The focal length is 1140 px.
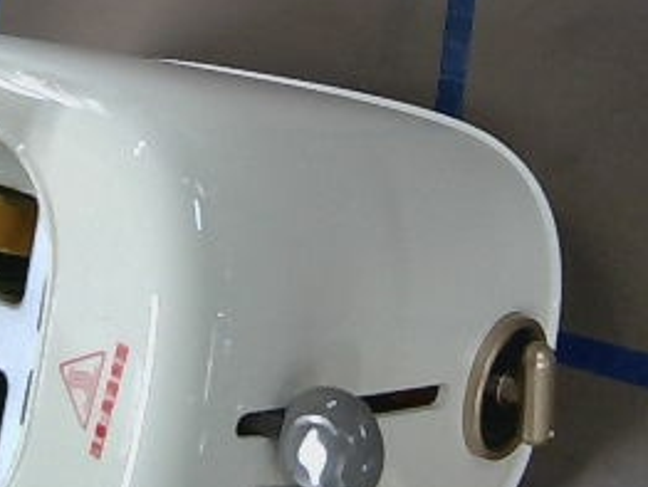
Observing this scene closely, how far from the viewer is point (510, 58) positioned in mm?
359

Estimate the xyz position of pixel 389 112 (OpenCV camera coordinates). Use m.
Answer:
(0.018, -0.037, 0.319)

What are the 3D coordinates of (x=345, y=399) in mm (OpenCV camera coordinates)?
(4, 31, 230)

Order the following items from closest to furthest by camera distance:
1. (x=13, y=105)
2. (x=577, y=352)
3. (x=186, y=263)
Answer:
(x=186, y=263), (x=13, y=105), (x=577, y=352)

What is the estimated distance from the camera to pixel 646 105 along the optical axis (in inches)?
13.18

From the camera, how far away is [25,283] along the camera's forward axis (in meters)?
0.283

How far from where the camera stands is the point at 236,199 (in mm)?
233

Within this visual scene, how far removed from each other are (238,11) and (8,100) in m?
0.179

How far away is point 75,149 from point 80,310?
0.034 m

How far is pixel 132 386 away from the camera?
0.752 ft

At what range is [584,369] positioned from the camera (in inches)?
13.89

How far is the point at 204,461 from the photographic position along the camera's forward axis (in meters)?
0.228

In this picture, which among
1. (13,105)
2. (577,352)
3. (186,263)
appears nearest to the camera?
(186,263)

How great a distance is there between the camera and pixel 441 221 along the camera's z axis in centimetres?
29.1

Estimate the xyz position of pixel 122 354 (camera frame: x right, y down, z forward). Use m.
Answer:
(-0.041, 0.023, 0.232)

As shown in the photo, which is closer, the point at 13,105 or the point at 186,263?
the point at 186,263

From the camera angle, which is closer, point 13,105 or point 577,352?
point 13,105

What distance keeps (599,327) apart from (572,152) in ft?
0.172

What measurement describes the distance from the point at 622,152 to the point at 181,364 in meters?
0.171

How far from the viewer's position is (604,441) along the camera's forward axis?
351mm

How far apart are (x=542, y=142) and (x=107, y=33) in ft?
0.657

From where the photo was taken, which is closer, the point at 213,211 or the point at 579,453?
the point at 213,211
